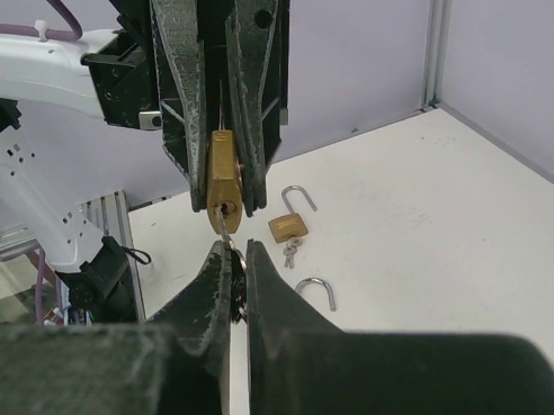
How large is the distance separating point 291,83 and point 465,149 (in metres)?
0.362

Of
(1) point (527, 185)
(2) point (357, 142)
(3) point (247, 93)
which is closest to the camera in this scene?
(3) point (247, 93)

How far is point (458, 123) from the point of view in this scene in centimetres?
92.6

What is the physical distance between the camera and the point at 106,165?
0.855m

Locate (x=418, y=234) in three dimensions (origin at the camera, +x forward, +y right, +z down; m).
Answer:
(0.715, 0.223, 0.043)

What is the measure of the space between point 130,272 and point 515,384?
2.422ft

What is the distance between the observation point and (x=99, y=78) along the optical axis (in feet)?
1.043

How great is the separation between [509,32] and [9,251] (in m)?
1.000

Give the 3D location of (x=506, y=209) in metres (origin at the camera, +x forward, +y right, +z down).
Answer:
(0.733, 0.369, 0.003)

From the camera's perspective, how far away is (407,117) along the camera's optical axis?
98.5 centimetres

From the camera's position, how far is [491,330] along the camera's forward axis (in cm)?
58.3

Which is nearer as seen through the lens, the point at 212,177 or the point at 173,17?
the point at 212,177

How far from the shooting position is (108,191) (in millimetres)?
893

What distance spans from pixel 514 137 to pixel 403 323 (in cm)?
46.6

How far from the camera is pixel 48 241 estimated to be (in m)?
0.518

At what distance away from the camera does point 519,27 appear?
0.753 metres

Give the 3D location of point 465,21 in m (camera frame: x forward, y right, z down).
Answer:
(0.858, 0.362, -0.358)

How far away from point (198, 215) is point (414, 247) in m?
0.380

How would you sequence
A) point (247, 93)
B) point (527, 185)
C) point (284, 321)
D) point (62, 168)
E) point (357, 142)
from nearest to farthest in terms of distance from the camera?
point (284, 321), point (247, 93), point (527, 185), point (62, 168), point (357, 142)

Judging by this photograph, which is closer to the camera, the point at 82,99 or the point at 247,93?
the point at 247,93

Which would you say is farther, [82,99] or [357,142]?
[357,142]

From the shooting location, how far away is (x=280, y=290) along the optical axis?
9.9 centimetres

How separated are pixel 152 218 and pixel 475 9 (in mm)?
718
